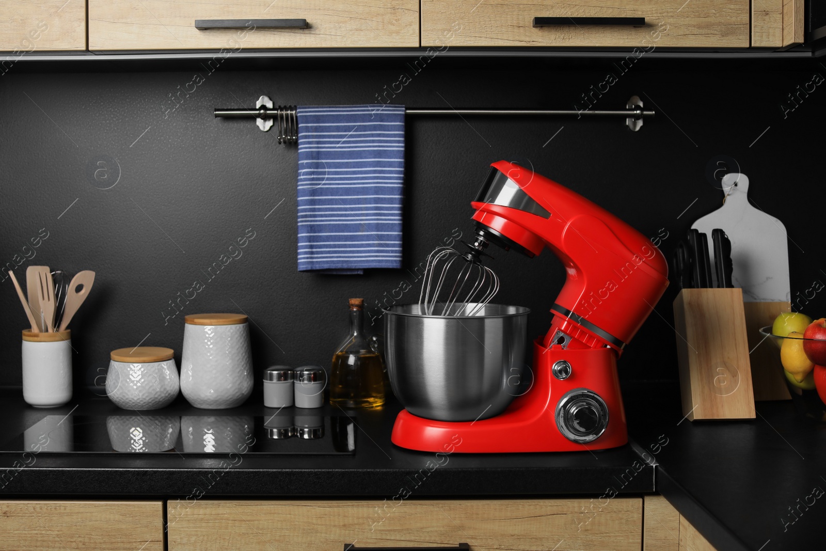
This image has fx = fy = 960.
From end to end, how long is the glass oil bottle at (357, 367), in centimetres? 18.7 centimetres.
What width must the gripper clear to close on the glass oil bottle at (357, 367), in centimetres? 8.8 centimetres.
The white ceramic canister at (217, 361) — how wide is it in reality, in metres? 0.121 metres.
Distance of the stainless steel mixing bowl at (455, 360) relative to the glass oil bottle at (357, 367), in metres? 0.341 metres.
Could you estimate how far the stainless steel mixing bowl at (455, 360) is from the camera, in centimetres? 134.7 centimetres.
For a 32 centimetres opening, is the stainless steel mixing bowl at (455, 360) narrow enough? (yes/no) Yes.
